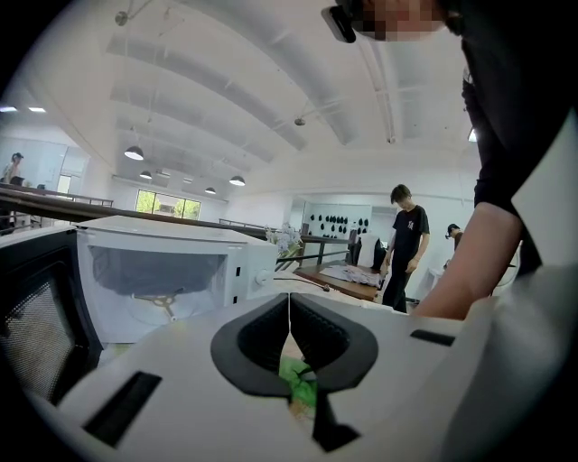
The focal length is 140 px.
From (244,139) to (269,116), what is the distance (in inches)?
43.53

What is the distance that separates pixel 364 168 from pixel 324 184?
3.517ft

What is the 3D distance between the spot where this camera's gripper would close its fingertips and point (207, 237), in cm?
23.9

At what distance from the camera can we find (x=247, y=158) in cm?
426.7

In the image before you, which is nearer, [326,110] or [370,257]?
[370,257]

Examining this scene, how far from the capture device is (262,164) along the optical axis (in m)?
4.655

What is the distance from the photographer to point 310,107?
2175mm

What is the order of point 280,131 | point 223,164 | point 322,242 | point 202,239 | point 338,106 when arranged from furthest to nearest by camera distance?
point 223,164 → point 280,131 → point 338,106 → point 322,242 → point 202,239

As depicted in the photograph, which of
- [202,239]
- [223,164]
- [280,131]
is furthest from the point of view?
[223,164]

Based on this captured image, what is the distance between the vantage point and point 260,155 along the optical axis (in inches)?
159.31

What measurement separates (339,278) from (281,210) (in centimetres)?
357.7

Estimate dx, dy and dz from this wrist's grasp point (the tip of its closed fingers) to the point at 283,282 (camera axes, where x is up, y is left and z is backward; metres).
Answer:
(-0.245, 0.033, -0.617)

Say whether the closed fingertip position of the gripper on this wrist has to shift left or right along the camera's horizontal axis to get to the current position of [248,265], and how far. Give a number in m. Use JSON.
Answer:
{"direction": "left", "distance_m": 0.098}

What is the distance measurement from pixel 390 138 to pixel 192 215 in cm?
674.6

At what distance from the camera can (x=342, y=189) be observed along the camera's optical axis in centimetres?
314.4

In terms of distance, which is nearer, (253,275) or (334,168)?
(253,275)

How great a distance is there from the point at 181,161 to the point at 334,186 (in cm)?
539.5

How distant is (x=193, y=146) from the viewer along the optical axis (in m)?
3.404

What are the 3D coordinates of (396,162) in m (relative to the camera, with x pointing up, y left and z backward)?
(1.500, -2.441, -2.422)

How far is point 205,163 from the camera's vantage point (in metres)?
4.377

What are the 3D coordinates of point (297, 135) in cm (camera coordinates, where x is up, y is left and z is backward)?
(244.1, -25.9, -315.0)

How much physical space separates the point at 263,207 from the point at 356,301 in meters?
4.505

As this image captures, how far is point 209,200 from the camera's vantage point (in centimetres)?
519.2

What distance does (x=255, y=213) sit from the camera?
4.951 metres

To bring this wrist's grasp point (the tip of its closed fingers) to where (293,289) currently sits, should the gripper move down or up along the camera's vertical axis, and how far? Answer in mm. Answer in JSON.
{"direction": "down", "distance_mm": 257}

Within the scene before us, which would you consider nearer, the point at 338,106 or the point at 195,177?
the point at 338,106

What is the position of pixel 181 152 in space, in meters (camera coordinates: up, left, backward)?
(2.579, 3.517, -3.516)
